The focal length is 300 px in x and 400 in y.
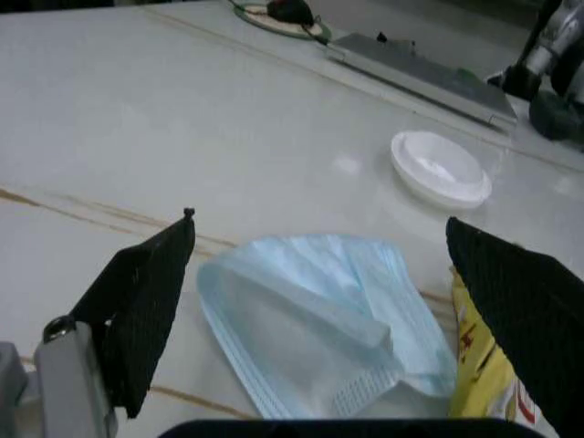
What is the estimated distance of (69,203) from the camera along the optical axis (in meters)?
0.189

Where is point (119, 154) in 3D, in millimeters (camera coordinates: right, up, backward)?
(-135, 40, -231)

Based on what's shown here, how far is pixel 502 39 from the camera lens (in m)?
1.896

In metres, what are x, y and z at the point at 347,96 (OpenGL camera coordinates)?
(0.079, 0.133, -0.420)

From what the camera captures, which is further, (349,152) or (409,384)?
(349,152)

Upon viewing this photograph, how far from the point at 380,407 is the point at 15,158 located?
0.266 metres

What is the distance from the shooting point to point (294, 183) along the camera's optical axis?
25.3 centimetres

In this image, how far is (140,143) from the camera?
24.7 cm

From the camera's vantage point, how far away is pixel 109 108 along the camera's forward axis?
0.272 meters

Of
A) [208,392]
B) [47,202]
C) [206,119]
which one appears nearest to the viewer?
[208,392]

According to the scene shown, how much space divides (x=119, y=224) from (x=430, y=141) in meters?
0.304

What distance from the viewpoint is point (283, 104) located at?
1.170 feet

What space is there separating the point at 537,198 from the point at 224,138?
345 millimetres

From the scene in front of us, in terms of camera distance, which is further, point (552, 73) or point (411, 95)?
point (552, 73)

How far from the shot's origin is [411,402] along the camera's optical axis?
0.145 m

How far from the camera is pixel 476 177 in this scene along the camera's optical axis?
302 mm

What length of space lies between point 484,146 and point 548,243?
15.8 cm

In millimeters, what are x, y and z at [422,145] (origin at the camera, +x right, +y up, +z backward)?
(144, 63, -325)

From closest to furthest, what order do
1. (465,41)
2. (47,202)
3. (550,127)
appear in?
1. (47,202)
2. (550,127)
3. (465,41)

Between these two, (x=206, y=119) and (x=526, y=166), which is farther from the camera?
(x=526, y=166)

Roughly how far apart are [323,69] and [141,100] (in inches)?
11.45

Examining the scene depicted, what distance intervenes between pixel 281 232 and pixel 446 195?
0.160 meters

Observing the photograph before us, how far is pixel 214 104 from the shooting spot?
320 millimetres
